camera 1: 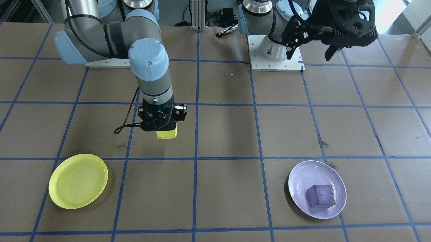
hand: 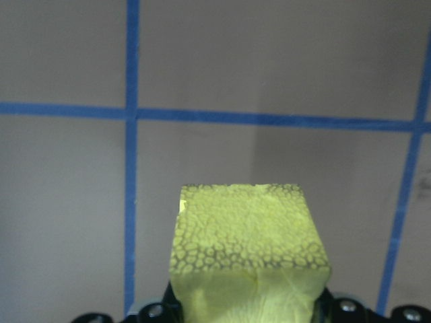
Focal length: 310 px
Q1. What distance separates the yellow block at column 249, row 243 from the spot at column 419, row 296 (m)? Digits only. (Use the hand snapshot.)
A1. 0.268

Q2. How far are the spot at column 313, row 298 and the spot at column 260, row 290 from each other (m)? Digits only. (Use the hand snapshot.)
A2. 0.021

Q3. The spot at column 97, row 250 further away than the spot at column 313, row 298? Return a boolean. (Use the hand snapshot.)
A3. True

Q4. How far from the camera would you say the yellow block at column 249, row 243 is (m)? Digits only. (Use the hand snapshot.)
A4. 0.125

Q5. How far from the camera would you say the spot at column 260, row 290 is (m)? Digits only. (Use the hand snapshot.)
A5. 0.118

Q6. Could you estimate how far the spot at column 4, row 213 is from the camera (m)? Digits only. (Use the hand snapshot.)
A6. 0.279

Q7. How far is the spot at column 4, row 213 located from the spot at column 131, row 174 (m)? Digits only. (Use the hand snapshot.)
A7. 0.122

